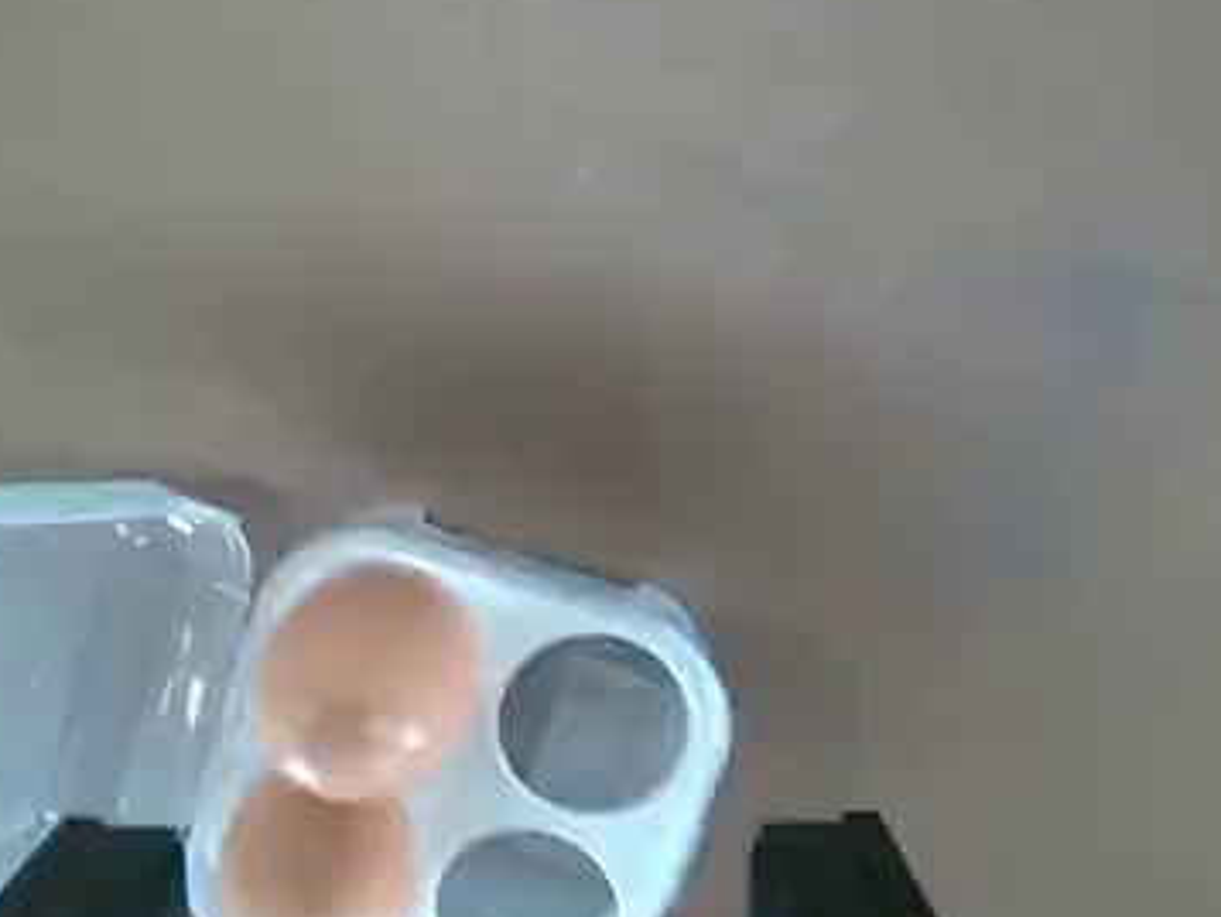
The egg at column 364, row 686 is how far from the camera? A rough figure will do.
10 inches.
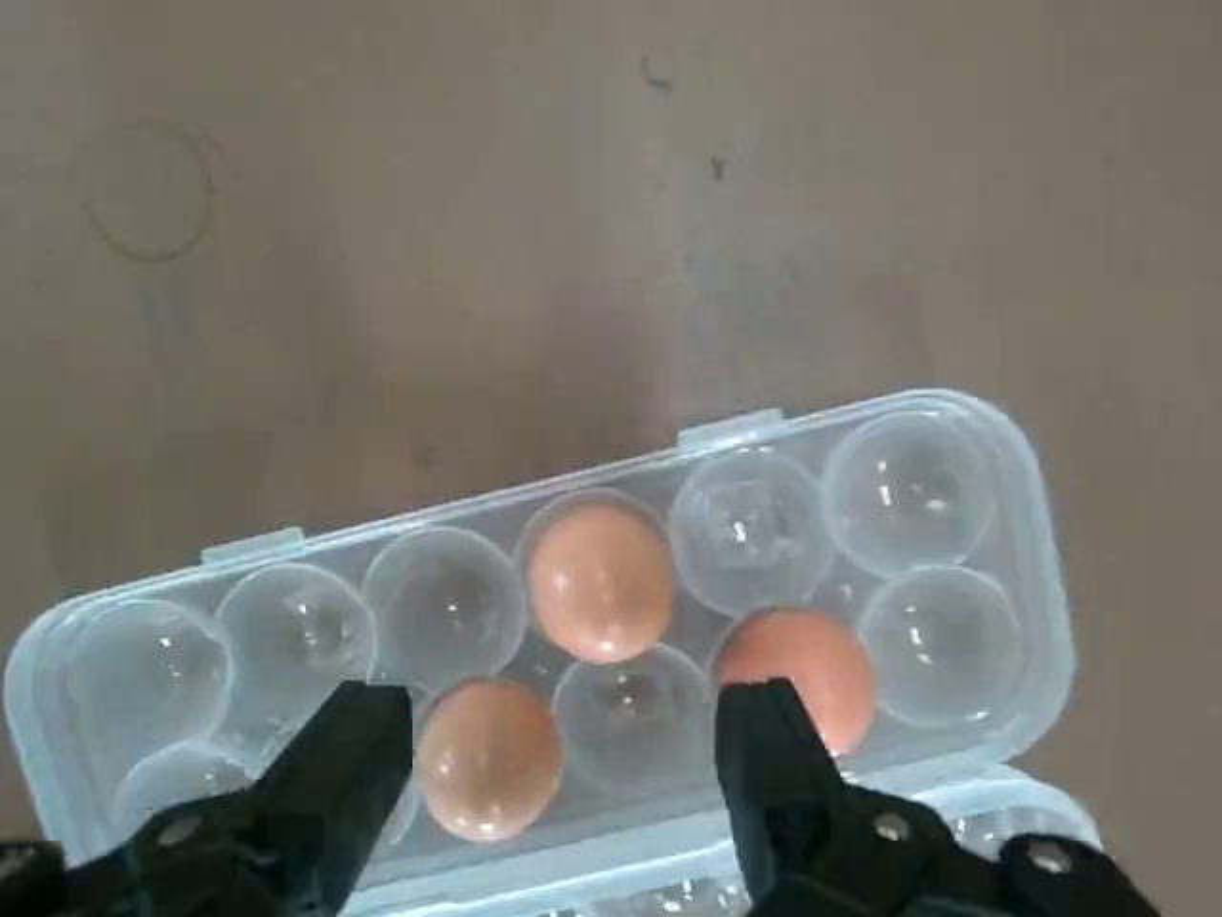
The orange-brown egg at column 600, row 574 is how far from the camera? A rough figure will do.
8 inches.
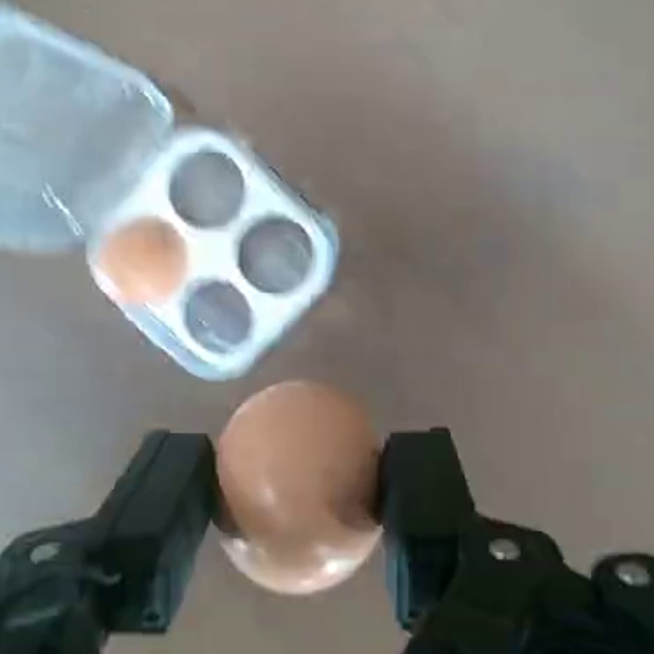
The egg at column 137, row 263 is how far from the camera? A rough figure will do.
13 inches.
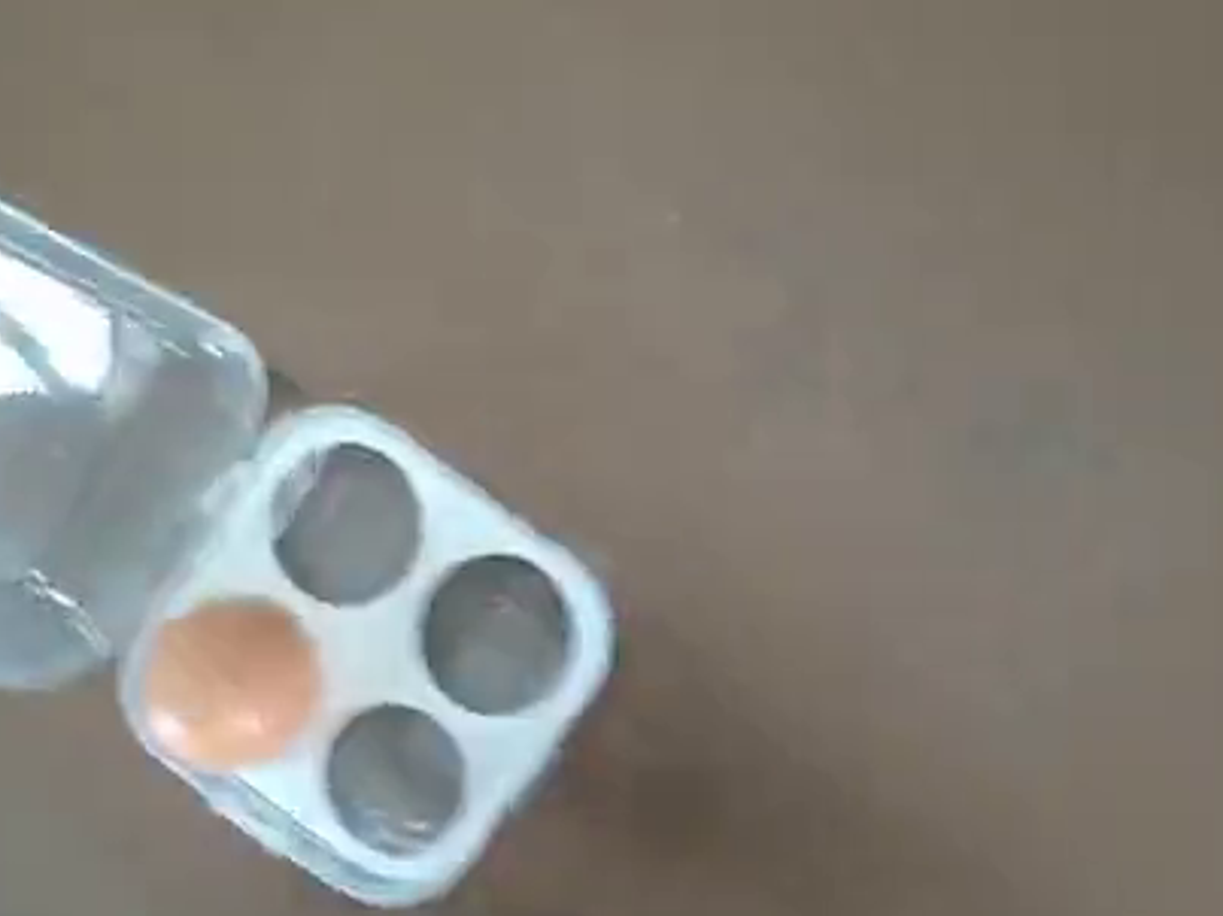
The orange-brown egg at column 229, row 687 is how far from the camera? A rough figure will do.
11 inches.
